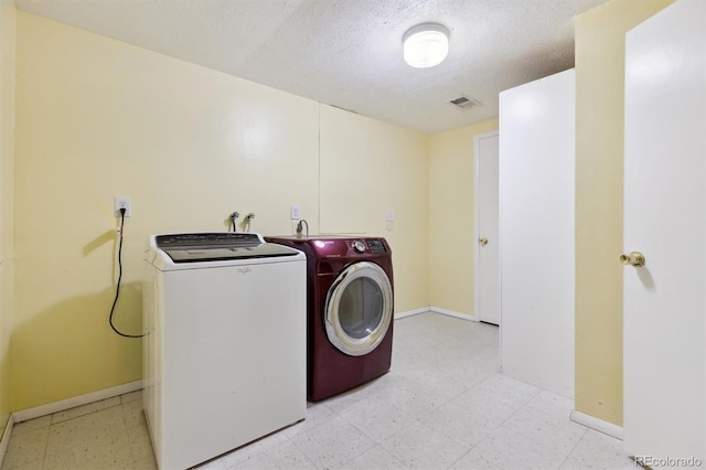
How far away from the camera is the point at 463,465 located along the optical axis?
1.31 metres

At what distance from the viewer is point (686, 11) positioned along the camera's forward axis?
1126 mm

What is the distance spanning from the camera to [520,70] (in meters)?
2.18

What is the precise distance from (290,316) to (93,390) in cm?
129

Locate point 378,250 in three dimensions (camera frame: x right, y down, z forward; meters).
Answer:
(0.16, 0.10, 2.03)

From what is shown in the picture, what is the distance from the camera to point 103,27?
5.68ft

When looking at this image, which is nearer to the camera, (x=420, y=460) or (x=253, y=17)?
(x=420, y=460)

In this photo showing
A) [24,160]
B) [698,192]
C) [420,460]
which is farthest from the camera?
[24,160]

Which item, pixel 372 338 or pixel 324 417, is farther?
pixel 372 338

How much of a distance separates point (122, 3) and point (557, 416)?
299cm

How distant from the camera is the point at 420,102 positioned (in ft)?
8.97

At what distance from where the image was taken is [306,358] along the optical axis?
1658mm

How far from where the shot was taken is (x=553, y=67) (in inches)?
85.0

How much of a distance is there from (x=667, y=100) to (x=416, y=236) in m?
2.50

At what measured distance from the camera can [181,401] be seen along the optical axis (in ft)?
4.11

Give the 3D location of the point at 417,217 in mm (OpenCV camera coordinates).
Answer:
(727, -193, 3609)

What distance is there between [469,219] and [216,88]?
2.58 metres

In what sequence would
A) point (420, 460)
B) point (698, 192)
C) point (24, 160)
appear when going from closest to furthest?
1. point (698, 192)
2. point (420, 460)
3. point (24, 160)

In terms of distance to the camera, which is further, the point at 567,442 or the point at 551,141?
the point at 551,141

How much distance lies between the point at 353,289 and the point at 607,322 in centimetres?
127

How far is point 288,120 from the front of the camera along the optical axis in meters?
2.56

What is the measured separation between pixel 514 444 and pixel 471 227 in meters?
2.21

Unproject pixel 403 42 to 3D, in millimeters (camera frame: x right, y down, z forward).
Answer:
(284, -1089, 1812)
